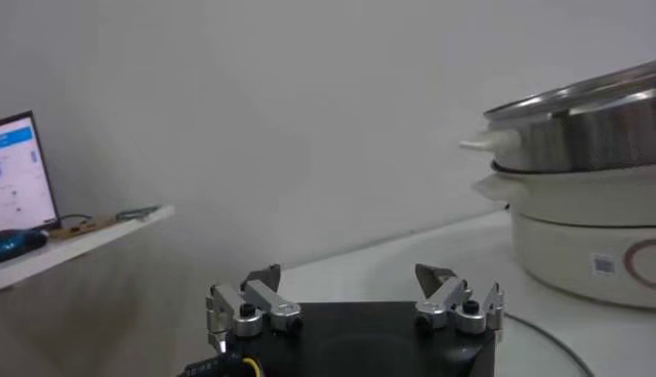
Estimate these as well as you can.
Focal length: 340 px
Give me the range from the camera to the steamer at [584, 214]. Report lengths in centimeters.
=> About 33.4 cm
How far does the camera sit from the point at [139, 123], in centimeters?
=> About 74.4 cm
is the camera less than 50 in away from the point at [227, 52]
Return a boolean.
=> True
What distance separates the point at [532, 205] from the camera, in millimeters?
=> About 384 mm
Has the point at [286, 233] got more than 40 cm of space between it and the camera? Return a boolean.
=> True
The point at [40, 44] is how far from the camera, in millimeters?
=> About 732 mm
